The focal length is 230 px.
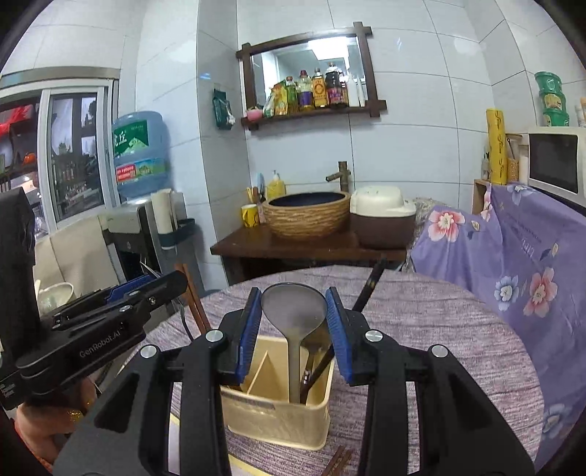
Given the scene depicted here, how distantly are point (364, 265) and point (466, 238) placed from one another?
0.378 meters

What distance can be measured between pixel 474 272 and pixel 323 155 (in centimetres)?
89.1

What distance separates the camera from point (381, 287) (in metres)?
0.508

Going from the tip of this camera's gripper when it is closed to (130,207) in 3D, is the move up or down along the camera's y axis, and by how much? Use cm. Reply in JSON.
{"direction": "up", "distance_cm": 15.6}

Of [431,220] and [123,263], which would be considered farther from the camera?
[123,263]

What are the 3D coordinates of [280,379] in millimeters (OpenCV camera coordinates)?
(-15, 163, 220)

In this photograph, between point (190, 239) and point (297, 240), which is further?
point (190, 239)

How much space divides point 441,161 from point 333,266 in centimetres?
85.2

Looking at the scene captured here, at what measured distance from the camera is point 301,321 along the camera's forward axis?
0.394 ft

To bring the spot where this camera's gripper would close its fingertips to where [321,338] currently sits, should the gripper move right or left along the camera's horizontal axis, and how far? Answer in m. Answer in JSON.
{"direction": "right", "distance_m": 0.023}

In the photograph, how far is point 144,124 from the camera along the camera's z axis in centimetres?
71.4

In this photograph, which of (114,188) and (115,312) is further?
(114,188)

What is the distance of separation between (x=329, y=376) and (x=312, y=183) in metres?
1.106

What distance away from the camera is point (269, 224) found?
3.003 ft

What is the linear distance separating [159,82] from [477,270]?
1.607 meters

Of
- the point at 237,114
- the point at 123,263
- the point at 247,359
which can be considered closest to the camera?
the point at 247,359

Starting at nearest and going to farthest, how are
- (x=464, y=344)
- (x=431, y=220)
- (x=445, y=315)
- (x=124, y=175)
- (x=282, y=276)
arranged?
(x=464, y=344) < (x=445, y=315) < (x=282, y=276) < (x=431, y=220) < (x=124, y=175)

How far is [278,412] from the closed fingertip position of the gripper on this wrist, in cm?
10.9

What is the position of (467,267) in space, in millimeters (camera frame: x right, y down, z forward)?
(569, 101, 572)

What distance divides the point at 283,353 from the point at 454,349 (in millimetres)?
309

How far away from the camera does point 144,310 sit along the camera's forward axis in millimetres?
106

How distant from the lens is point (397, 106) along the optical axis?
0.910 meters

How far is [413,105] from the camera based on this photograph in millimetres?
880

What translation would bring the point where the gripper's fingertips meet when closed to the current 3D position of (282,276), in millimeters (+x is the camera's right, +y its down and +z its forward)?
(-34, 77, 497)

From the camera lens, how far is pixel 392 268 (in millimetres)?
728

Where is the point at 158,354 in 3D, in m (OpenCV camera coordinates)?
(-0.049, 0.043, 0.062)

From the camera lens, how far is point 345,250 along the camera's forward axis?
75.4cm
